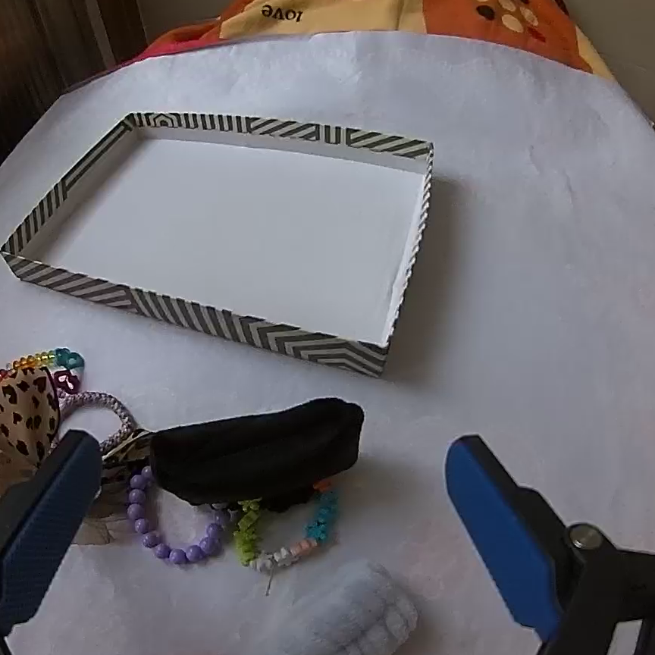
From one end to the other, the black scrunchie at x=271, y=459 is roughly 97 mm.
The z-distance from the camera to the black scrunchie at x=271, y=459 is 210 mm.
